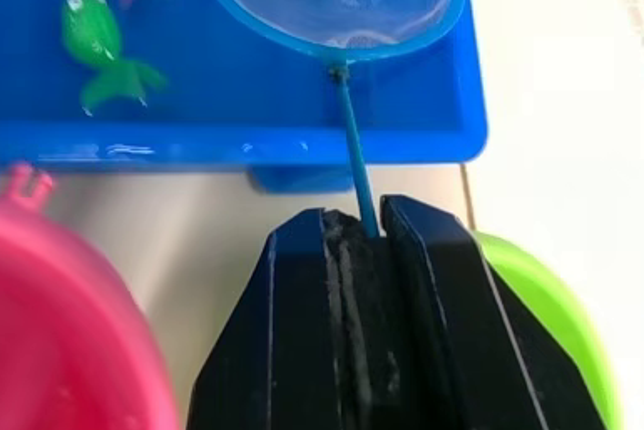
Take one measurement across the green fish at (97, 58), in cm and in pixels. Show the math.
Actual span ≈ 3.2 cm
Opposite edges: (62, 13), (127, 96)
Span in the image = √((127 − 62)² + (96 − 13)²) = 105 px
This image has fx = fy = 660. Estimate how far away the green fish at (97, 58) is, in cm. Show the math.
Distance = focal length × actual span / span in the image = 660 × 3.2 / 105 = 20.1 cm
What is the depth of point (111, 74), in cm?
20.9
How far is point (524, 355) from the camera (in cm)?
6.2
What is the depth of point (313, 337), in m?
0.062
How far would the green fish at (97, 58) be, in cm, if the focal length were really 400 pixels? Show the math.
Distance = focal length × actual span / span in the image = 400 × 3.2 / 105 = 12.2 cm
